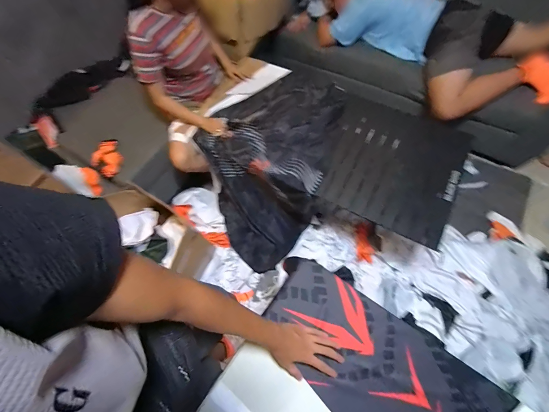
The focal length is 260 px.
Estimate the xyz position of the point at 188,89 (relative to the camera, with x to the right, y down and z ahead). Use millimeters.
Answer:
(-431, -587, 1299)

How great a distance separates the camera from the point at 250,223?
1365 millimetres

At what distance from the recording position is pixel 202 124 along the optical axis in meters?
1.229

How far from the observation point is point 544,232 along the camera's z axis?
1400 mm

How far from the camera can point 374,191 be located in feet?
3.614

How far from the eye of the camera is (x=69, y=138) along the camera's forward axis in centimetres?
139.8

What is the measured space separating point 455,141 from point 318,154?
748 millimetres

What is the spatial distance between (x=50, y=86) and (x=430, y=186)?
1.965 m

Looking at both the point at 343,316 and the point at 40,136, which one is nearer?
the point at 343,316

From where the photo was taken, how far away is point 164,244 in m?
1.140

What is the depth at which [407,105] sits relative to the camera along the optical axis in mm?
1497

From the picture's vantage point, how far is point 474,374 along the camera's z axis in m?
0.530

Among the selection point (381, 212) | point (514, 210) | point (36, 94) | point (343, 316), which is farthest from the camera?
point (514, 210)

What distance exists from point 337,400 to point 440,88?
149.8 centimetres

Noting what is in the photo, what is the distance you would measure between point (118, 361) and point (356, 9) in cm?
180.9

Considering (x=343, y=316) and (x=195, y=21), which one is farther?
(x=195, y=21)

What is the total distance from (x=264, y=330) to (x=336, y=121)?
1.006 m

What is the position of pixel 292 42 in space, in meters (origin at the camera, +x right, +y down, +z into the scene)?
(0.111, -0.995, 1.576)

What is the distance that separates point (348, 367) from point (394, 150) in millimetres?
926

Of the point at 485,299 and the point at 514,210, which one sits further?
the point at 514,210

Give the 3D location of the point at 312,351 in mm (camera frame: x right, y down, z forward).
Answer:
(80, 302, 540)

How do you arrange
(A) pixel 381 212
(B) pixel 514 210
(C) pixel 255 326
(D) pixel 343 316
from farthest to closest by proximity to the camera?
(B) pixel 514 210, (A) pixel 381 212, (D) pixel 343 316, (C) pixel 255 326

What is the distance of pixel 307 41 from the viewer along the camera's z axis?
155.7 cm
